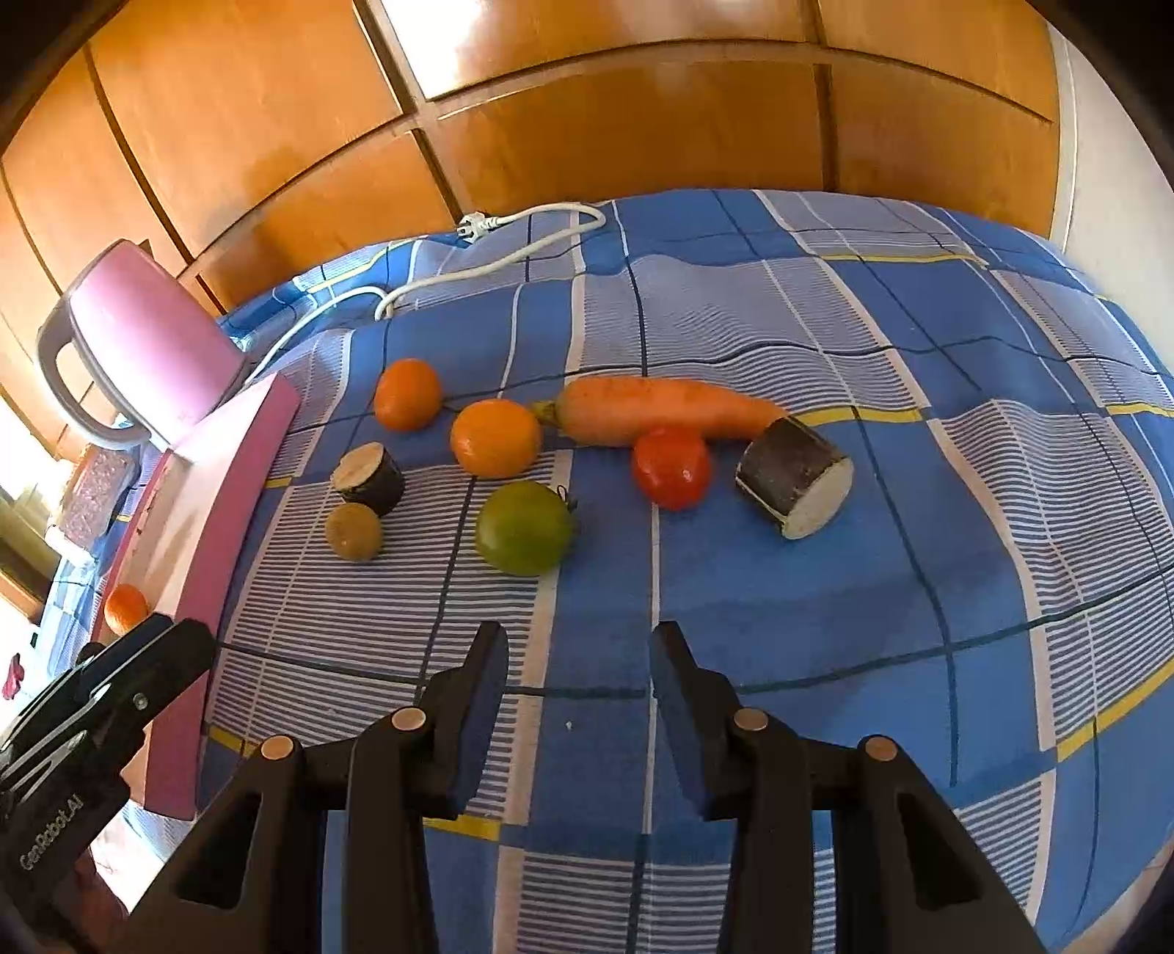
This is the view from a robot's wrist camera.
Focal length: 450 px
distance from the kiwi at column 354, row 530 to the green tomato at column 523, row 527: 3.2 inches
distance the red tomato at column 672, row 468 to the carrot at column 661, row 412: 1.0 inches
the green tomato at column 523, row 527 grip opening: 1.3 inches
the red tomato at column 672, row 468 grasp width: 1.1 inches
